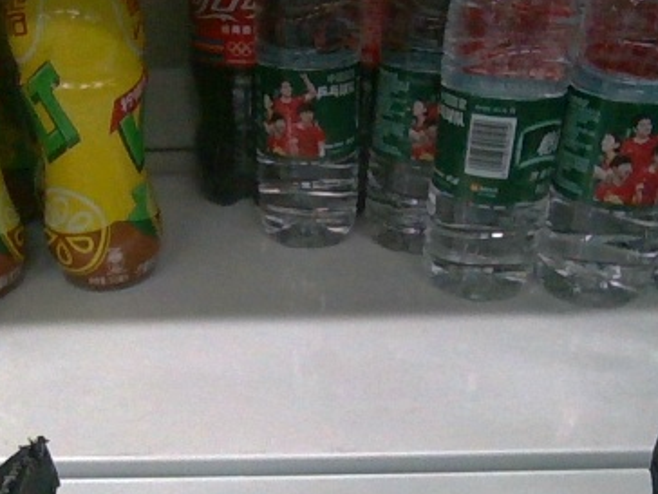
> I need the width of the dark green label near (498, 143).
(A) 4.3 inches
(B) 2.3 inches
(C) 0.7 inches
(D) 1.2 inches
(B)
